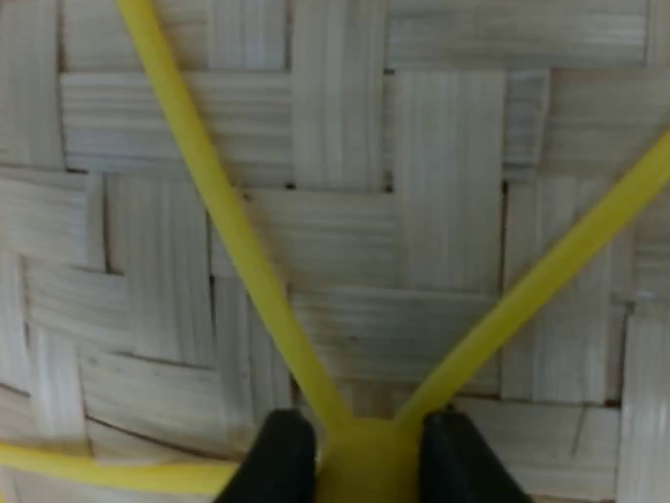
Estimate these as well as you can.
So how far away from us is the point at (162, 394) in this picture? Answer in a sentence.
Seen from the camera, the point at (162, 394) lies at a depth of 12.7 centimetres.
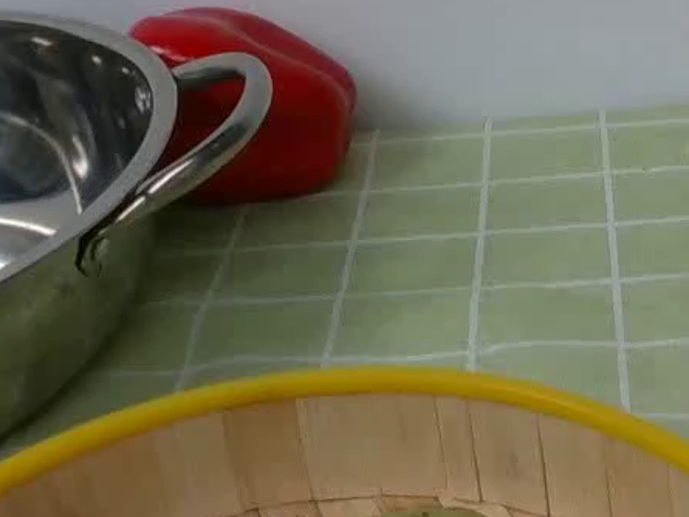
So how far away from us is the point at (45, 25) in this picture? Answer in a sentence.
Seen from the camera, the point at (45, 25) lies at a depth of 53.4 centimetres.
